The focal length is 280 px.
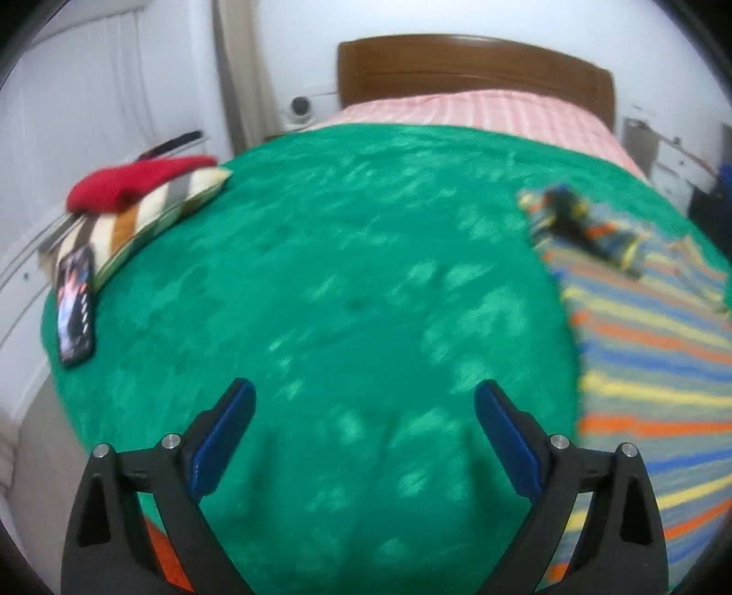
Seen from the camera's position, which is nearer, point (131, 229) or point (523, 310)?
point (523, 310)

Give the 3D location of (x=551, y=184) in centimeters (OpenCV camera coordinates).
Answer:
(35.8, -22.6, 41.4)

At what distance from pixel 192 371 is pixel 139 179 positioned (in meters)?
0.40

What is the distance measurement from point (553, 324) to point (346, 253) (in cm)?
18.9

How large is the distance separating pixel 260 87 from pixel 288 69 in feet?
0.88

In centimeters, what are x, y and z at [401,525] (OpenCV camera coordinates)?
(1.7, 10.2, 10.0)

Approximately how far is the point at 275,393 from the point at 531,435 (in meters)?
0.14

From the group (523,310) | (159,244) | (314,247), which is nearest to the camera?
(523,310)

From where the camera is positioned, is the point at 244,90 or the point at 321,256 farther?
the point at 244,90

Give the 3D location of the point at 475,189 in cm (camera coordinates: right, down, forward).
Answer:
(16.4, -16.7, 37.0)

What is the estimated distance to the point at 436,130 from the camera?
0.77 meters

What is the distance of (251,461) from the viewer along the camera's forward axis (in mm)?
126

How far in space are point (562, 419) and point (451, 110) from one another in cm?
155.2

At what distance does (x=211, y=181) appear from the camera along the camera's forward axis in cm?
43.0

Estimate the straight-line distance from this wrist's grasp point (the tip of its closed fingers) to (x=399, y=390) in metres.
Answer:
0.04

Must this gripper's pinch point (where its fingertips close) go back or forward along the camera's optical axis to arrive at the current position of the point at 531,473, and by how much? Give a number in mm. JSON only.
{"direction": "back", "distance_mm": 73}

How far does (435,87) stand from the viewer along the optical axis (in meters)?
1.33

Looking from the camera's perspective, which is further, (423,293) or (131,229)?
(131,229)

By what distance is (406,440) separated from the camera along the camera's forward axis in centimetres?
13.2

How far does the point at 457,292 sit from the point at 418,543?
0.17 meters

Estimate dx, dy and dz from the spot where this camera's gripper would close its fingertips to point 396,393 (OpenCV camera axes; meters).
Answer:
(0.019, 0.016, 0.022)

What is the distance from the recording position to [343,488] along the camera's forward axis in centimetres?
11.5

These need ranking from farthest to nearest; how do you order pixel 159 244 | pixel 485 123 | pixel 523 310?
pixel 485 123
pixel 159 244
pixel 523 310

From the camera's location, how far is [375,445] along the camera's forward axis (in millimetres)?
131

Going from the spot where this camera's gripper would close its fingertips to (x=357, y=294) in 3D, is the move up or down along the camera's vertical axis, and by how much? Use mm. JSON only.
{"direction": "up", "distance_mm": 41}

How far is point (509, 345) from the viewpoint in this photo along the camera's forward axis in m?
0.17

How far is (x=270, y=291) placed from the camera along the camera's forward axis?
0.740 feet
